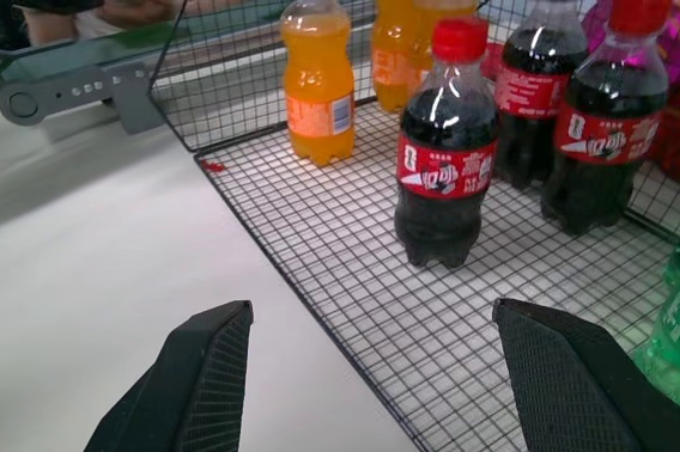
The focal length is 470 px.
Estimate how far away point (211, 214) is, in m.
0.400
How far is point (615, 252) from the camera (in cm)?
34.6
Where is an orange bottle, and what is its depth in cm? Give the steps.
Location: (319, 78)
Opposite edges: (284, 84), (353, 81)
Apparent span = √((353 - 284)² + (84 - 81)²) = 69 px
True span ≈ 6.0 cm
Distance from the camera = focal length · true span / apparent span = 470 · 6.0 / 69 = 40.9 cm
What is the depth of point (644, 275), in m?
0.329
